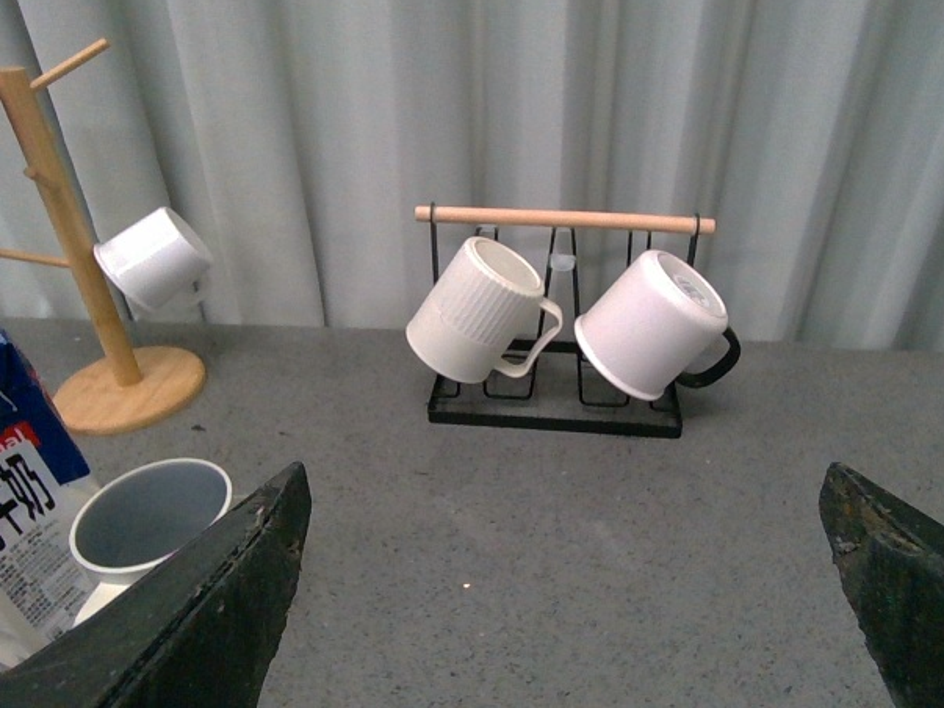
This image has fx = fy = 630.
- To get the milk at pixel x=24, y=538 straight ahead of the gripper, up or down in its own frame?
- down
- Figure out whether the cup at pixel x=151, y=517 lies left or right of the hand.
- left
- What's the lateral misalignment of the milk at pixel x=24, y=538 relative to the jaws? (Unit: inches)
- left: 9.8 in
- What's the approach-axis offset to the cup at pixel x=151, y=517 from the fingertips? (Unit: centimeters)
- ~18.9 cm
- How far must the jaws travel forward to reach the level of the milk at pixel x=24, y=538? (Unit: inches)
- ~5.6 in
